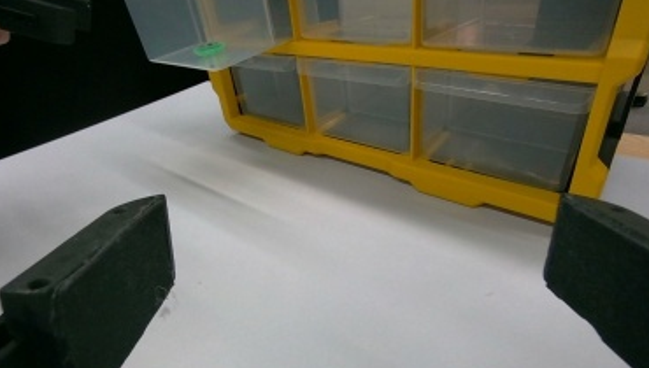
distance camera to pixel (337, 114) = 0.375 meters
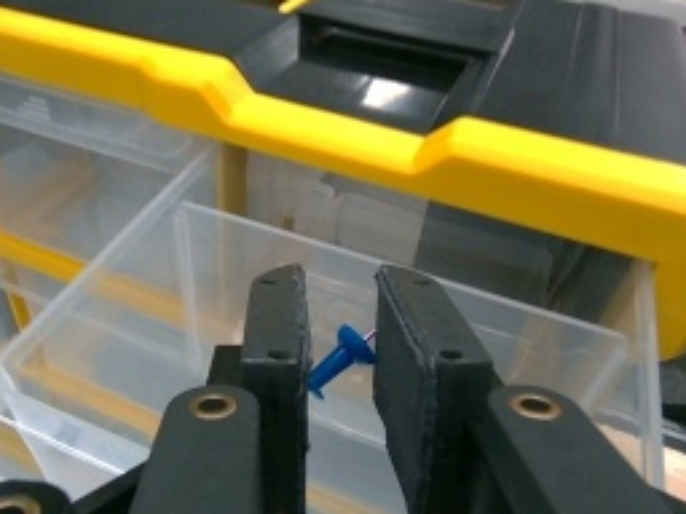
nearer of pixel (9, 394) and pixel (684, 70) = Pixel (9, 394)
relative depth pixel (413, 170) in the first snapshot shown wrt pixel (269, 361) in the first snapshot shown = 0.116 meters
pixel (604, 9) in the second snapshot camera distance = 0.245 meters
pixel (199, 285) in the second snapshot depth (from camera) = 0.165 meters
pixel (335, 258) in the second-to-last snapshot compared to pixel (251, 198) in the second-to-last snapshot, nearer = Pixel (335, 258) in the second-to-last snapshot
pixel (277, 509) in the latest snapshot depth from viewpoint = 0.080 meters
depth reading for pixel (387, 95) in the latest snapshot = 0.176 meters
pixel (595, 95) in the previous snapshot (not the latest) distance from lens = 0.219 meters
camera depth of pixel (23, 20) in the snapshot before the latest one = 0.247 meters
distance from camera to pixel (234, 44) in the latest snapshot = 0.175 meters
